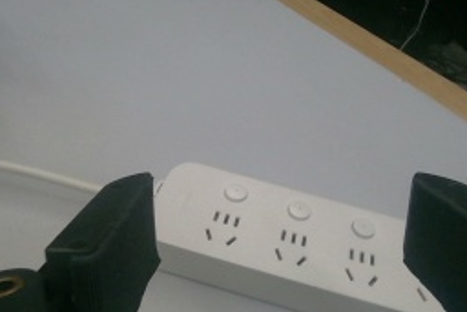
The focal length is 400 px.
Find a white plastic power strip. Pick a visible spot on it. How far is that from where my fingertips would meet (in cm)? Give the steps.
Where the fingertips would meet: pixel (267, 203), depth: about 11.2 cm
White plastic power strip: pixel (283, 247), depth: about 22.7 cm
Forward = object depth - fingertip depth = 22.7 - 11.2 = 11.5 cm
Right of the fingertips: about 1.9 cm
Down from the fingertips: about 3.3 cm
Distance = sqrt(forward^2 + right^2 + down^2) = sqrt(11.5^2 + 1.9^2 + 3.3^2) = 12.1 cm
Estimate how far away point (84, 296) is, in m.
0.07
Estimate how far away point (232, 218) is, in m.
0.24
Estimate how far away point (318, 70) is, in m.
0.43
